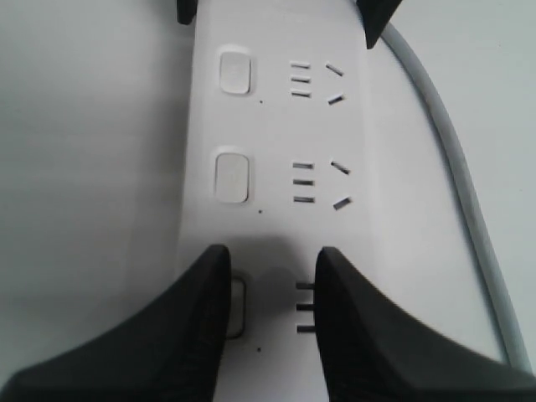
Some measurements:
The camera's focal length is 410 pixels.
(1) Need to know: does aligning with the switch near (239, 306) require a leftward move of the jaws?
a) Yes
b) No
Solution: a)
